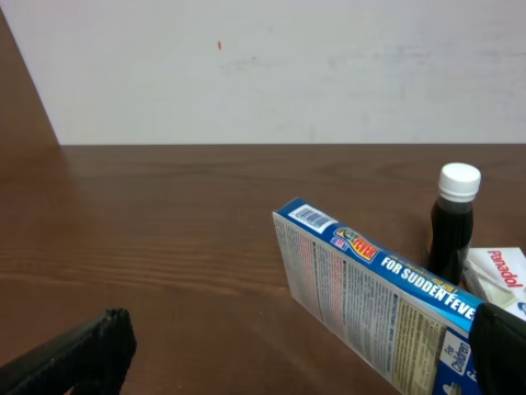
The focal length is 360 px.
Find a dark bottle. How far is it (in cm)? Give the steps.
Position in the image: (459, 179)
Edges: (432, 220), (473, 226)
Size in pixels = sqrt((473 - 432)**2 + (226 - 220)**2) = 41 px
True size ~ 3.3 cm
Depth = focal length * true size / size in pixels = 360 * 3.3 / 41 = 29.0 cm
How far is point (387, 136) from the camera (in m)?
0.593
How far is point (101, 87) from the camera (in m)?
0.605
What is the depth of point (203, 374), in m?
0.264
